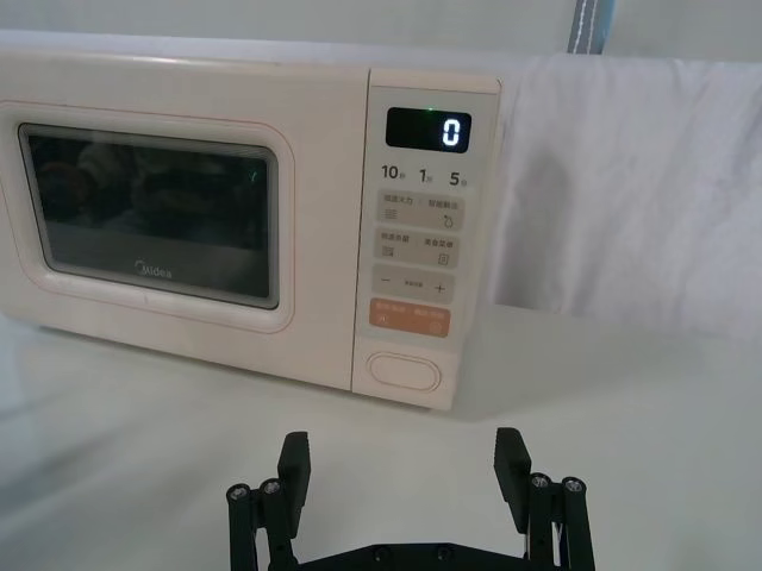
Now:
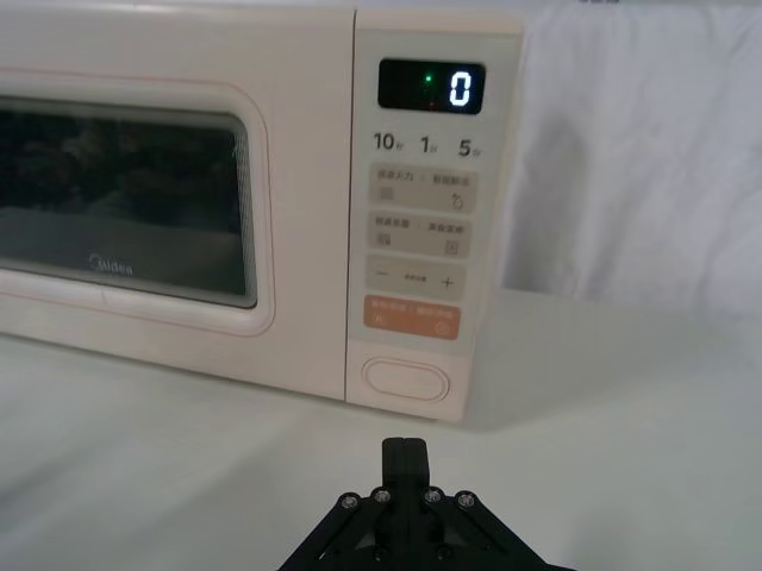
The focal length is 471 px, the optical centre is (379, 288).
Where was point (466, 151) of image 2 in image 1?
[455, 181]
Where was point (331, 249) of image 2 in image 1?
[344, 259]
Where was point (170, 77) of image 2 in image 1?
[218, 117]
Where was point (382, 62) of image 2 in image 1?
[390, 110]
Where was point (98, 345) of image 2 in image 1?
[136, 340]
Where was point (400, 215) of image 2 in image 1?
[402, 232]
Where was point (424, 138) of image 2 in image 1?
[422, 170]
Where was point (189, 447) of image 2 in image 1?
[218, 426]
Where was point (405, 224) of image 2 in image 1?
[405, 239]
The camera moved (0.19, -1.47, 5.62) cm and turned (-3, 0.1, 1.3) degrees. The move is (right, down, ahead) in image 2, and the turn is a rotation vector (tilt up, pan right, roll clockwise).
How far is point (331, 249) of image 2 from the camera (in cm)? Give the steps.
Same point in image 1: (344, 259)
Lens distortion: small
Corrected for the turn = (344, 259) rotated by (3, -0.1, -1.3) degrees = (342, 235)
Disparity in y = 235 - 249 = -14 px
Pixels from centre = 235 - 288 = -53 px
Depth = (focal length * move down - pixels from centre * move ahead) / disparity = (471 * (-1.47) - (-53) * 5.62) / (-14) = (-692.37 - (-297.86)) / (-14) = -394.51 / (-14) = 28.2 cm
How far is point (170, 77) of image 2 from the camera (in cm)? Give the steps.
Same point in image 1: (218, 117)
Lens distortion: small
Corrected for the turn = (218, 117) rotated by (3, -0.1, -1.3) degrees = (210, 92)
Disparity in x = 210 - 170 = 40 px
Pixels from centre = 210 - 379 = -169 px
Depth = (focal length * move right - pixels from centre * move ahead) / disparity = (471 * 0.19 - (-169) * 5.62) / 40 = (89.49 - (-949.78)) / 40 = 1039.27 / 40 = 26.0 cm
